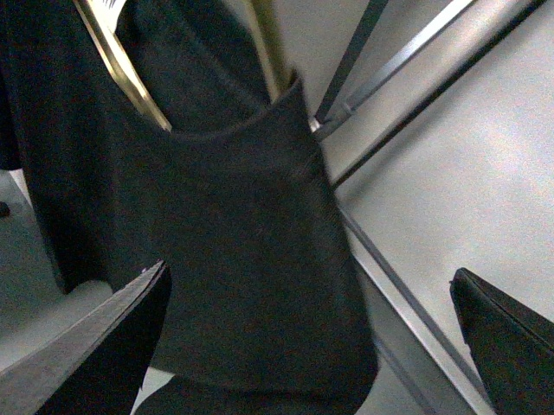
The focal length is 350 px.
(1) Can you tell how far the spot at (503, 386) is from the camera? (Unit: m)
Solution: roughly 0.081 m
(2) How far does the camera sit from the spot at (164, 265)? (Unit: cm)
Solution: roughly 9.9 cm
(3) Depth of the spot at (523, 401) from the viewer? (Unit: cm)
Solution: roughly 7.5 cm
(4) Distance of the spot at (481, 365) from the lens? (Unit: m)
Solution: roughly 0.088 m
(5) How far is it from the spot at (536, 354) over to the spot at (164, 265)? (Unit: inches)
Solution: roughly 3.6 in
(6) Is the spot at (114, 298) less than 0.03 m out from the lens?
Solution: no
